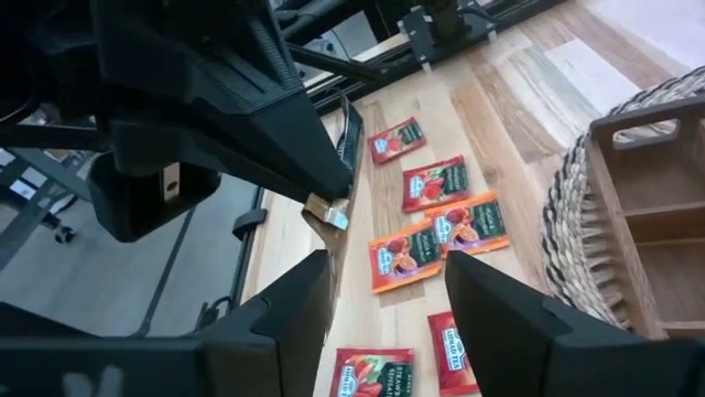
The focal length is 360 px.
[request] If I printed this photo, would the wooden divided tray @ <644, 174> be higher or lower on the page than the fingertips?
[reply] higher
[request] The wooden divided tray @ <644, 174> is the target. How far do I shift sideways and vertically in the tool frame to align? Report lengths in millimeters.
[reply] 226 millimeters right / 25 millimeters down
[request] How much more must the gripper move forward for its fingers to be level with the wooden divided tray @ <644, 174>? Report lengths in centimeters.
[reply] about 18.1 centimeters
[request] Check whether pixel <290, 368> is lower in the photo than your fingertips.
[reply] yes
